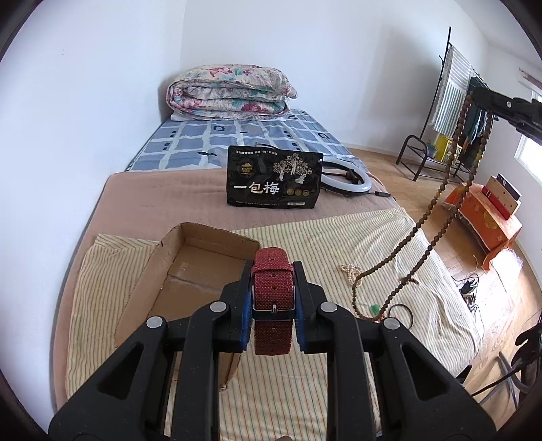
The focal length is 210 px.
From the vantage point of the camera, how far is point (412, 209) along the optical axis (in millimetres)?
1273

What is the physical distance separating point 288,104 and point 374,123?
117.5 centimetres

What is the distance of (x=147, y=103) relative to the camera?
0.748 m

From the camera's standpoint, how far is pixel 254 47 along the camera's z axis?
1178 mm

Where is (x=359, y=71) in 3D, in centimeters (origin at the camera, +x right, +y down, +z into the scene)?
(77.3, -125.0, 140.2)

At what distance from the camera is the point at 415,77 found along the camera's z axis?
142.1cm

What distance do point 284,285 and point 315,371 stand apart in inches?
10.73

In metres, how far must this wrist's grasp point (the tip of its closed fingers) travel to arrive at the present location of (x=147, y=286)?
0.264

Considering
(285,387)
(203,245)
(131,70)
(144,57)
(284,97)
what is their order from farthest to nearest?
1. (284,97)
2. (144,57)
3. (131,70)
4. (203,245)
5. (285,387)

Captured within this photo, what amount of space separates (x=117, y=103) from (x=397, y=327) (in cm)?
81.8

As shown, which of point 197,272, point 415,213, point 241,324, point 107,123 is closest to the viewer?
point 241,324

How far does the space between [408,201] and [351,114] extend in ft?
3.107

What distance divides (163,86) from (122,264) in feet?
3.510

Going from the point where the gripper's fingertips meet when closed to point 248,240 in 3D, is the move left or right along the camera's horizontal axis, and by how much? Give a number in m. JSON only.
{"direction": "left", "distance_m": 0.041}

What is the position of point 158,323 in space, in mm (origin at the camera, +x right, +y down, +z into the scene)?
(-44, 42, 65)

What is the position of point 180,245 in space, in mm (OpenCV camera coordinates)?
(-180, 60, 380)

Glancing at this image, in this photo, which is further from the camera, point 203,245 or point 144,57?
point 144,57

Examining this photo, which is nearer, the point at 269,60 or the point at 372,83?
the point at 269,60

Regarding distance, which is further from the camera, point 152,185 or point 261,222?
point 152,185

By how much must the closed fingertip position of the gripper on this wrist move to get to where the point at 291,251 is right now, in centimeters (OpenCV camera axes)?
(4.3, 4.4, 30.7)

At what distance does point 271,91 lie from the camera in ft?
3.351

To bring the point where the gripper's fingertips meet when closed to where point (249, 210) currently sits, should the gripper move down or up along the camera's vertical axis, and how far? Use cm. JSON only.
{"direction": "up", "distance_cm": 4.5}

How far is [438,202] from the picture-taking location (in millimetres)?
1433

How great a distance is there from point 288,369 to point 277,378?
0.073 feet

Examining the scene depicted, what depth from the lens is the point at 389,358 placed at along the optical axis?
0.048 meters

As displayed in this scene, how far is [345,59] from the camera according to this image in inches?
51.97

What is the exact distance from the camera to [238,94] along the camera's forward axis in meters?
1.019
